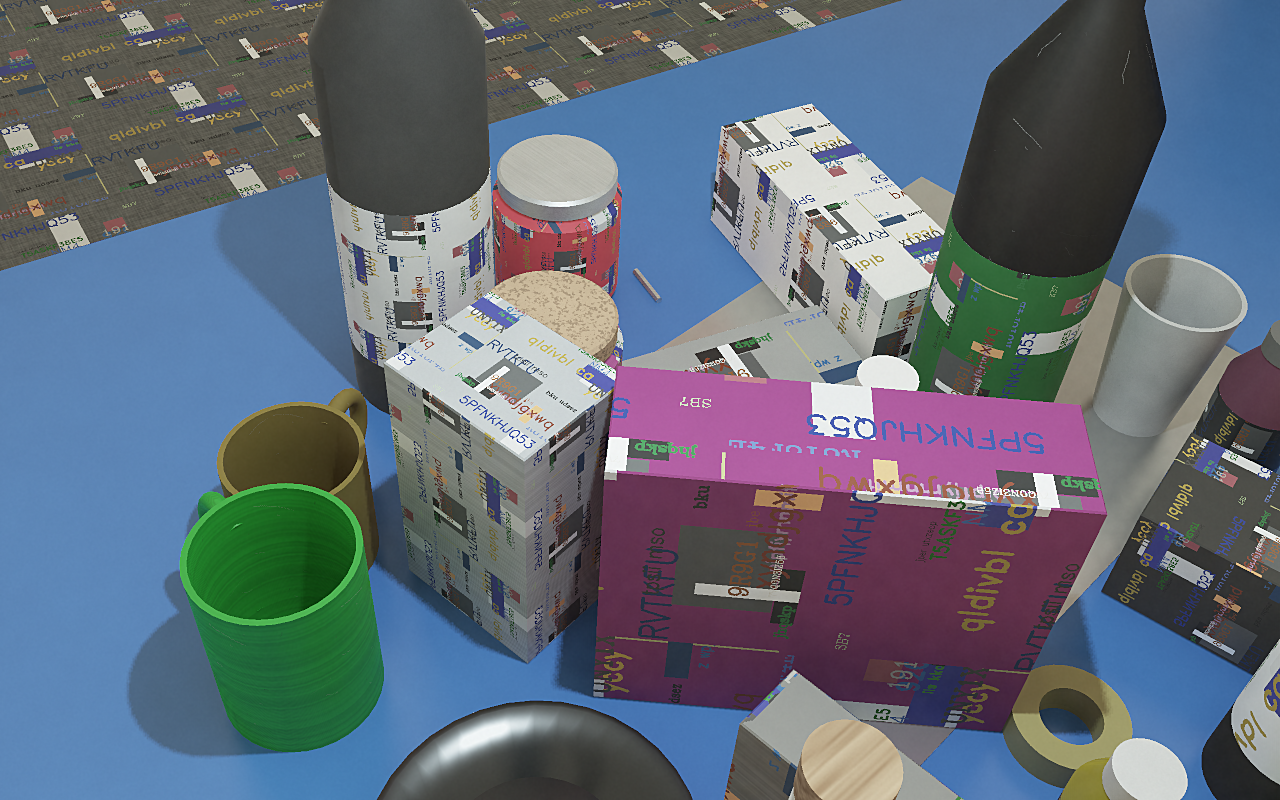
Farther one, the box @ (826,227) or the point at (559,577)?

The box @ (826,227), by depth.

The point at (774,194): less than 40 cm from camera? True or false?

false

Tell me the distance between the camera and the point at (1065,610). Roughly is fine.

Somewhere near 70 cm.

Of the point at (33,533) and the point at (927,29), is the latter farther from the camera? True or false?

true

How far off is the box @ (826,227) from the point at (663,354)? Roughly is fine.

Around 13 cm.

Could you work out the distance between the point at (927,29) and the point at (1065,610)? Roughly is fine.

My estimate is 63 cm.

